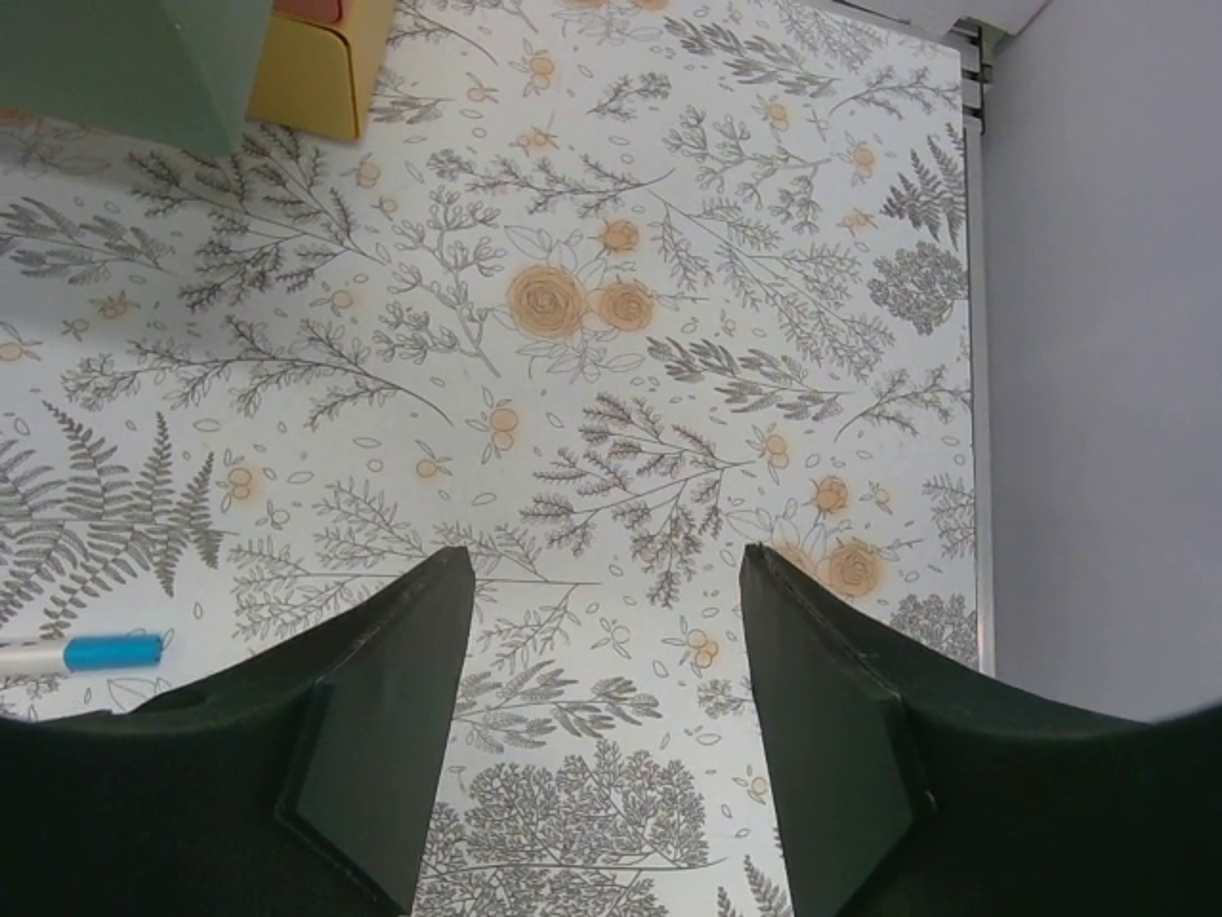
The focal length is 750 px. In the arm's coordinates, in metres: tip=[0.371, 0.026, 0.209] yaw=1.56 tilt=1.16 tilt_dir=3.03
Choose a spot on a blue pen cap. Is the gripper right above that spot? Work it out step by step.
Blue pen cap: pixel (138, 650)
Going straight down, the gripper lands at: (507, 625)
Gap right in the image: about -0.144 m
Gap up in the image: about -0.014 m
Image right, in the arm's axes = (cos(yaw), sin(yaw)) = (cos(1.56), sin(1.56)) = (0.011, 1.000)
Image up, in the arm's axes = (-sin(yaw), cos(yaw)) = (-1.000, 0.011)
Move = gap right * image right + gap up * image up = -0.144 * (0.011, 1.000) + (-0.014) * (-1.000, 0.011) = (0.012, -0.144) m
New position = tip + move = (0.371, 0.026) + (0.012, -0.144) = (0.383, -0.118) m
Length of the move = sqrt(0.012^2 + (-0.144)^2) = 0.144 m
Lined up (within 0.02 m)? 0.144 >= 0.02, so no
